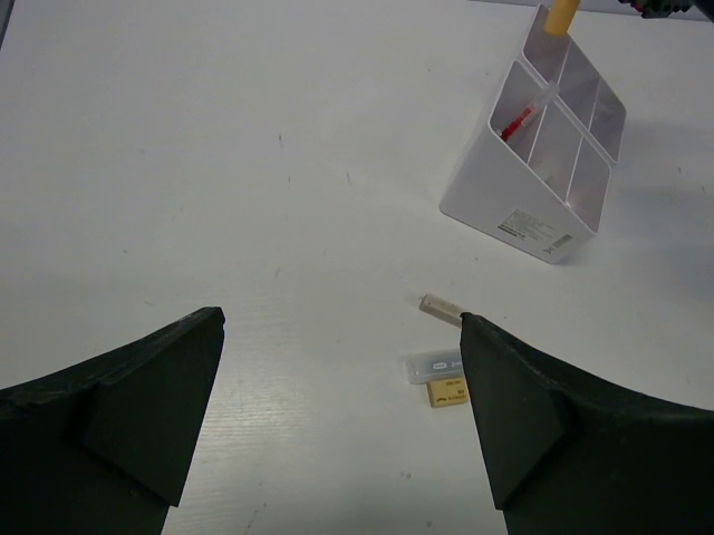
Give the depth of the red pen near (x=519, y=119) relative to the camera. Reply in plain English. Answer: In this image, the depth of the red pen near (x=519, y=119) is roughly 42.2 centimetres.
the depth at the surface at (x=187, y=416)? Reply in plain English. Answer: The camera is separated from the surface at (x=187, y=416) by 12.1 centimetres.
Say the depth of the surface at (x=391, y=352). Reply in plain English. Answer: From the viewpoint of this photo, the surface at (x=391, y=352) is 40.3 centimetres away.
